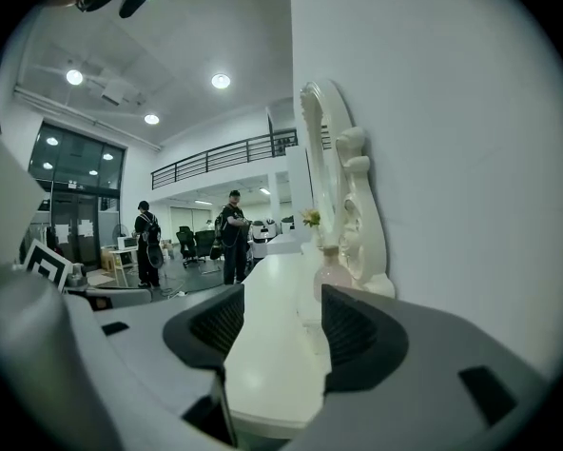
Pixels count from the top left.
At which pixel can you see a pink container, and how far away, in centimeters?
=> (331, 272), 25.6 cm
How far into the scene is point (352, 134), counting from the camera?
=> Estimated at 23.1 cm.
Checking: how far is point (202, 278) from my camera right now?
=> Somewhere near 267.5 cm.
